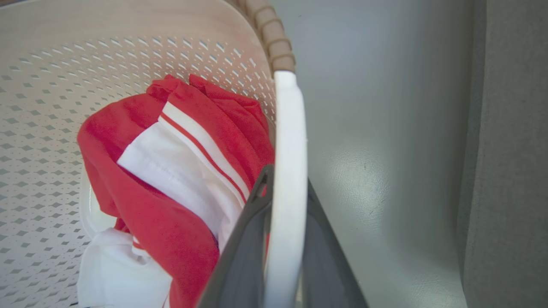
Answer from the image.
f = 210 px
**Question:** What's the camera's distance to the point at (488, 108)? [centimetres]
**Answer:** I'd estimate 19.8 cm.

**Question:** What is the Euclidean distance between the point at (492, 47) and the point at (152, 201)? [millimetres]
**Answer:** My estimate is 346 mm.

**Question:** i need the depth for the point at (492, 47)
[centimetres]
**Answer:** I'd say 20.1 cm.

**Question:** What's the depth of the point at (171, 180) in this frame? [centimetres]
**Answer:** Depth: 17.1 cm.

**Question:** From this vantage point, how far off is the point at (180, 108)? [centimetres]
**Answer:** That's 17.9 cm.

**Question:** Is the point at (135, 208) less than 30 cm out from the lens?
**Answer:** yes

